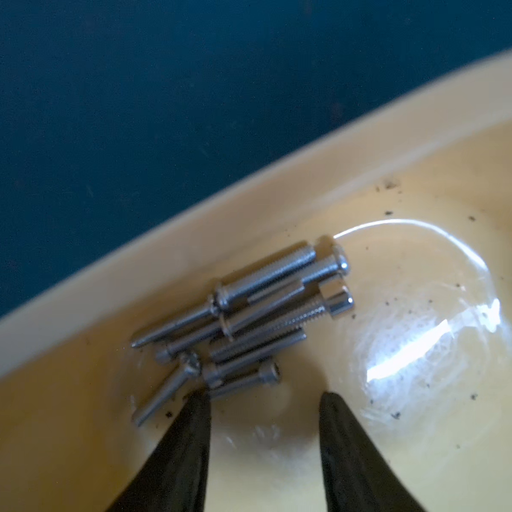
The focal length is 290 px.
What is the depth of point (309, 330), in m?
0.093
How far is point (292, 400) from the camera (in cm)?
9.6
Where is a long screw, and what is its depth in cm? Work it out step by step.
Location: (215, 372)
Edge pixels: (203, 379), (305, 333)
Size in pixels = sqrt((305 - 203)^2 + (379 - 333)^2) = 112 px
Actual size ≈ 3.6 cm
Distance from the camera = focal length * actual size / size in pixels = 290 * 3.6 / 112 = 9.3 cm
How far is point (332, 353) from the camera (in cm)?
9.4
